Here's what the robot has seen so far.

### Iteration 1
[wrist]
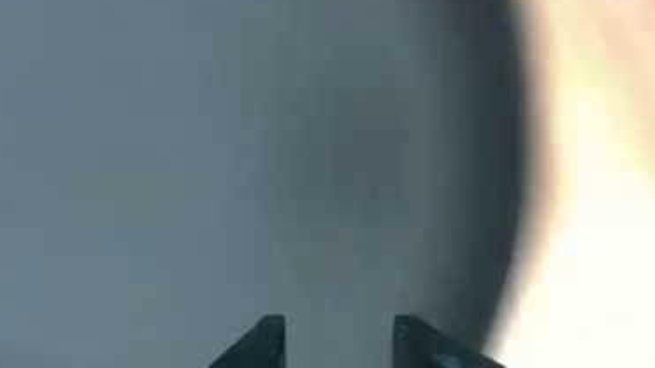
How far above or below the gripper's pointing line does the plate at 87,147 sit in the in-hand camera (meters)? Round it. Up 0.02 m
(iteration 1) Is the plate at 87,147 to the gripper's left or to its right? Left

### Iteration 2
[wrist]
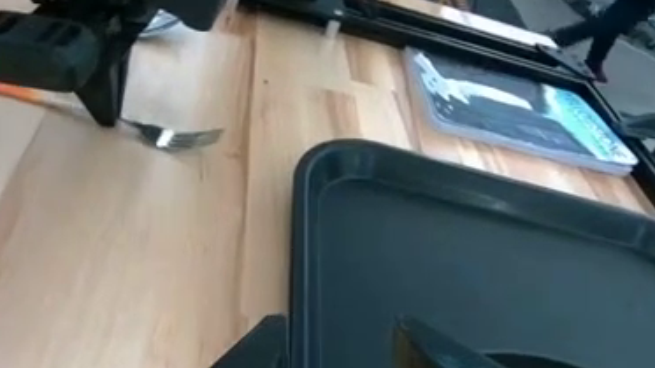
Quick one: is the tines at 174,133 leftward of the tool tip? Yes
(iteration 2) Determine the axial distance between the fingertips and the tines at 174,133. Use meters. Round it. 0.30 m

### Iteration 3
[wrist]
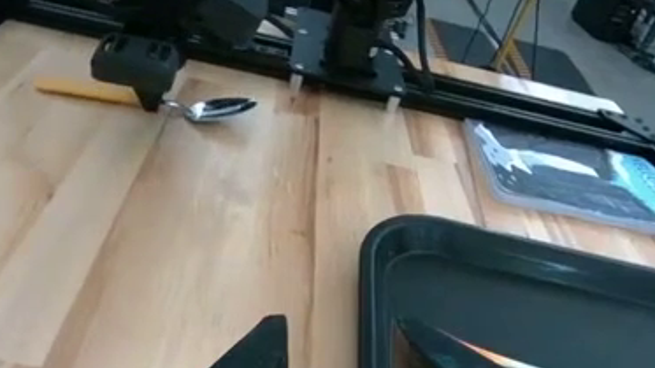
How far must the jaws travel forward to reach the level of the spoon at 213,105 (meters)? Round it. 0.43 m
